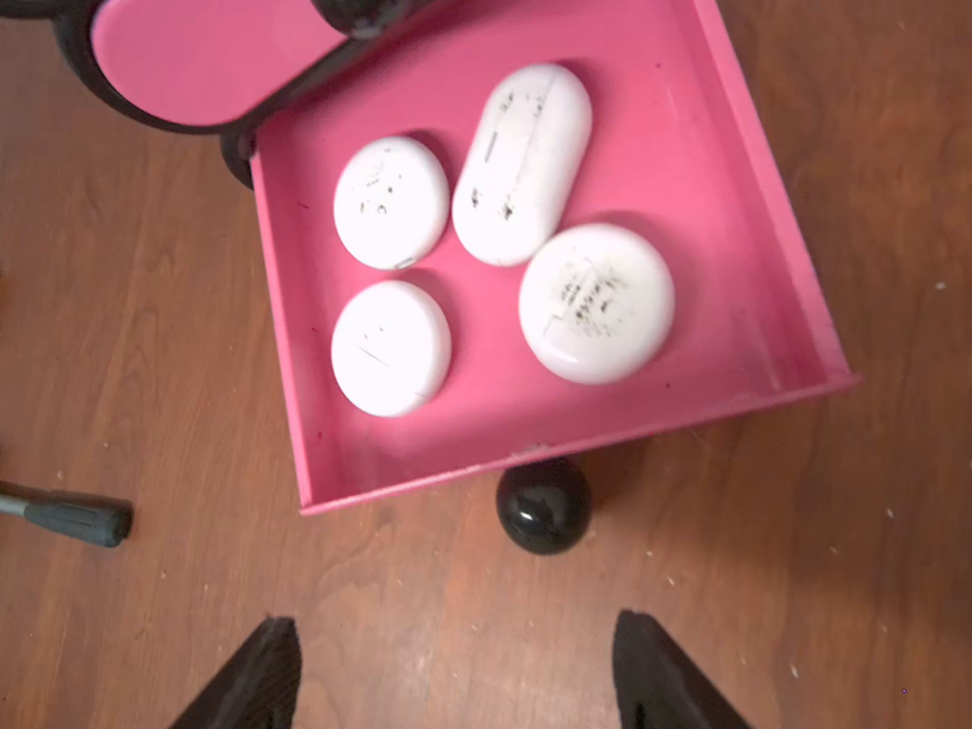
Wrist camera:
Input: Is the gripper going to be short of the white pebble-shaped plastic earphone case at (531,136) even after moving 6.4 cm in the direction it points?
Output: Yep.
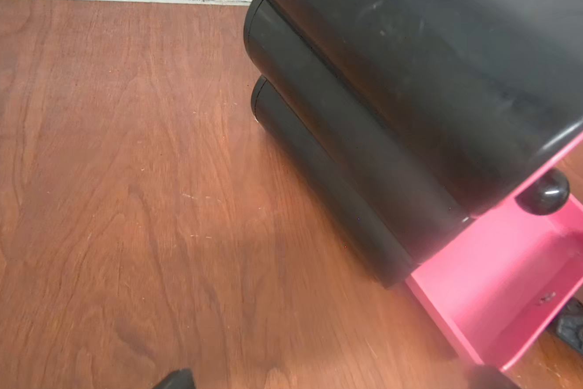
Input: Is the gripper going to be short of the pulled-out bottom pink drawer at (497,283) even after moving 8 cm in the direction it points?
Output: Yep.
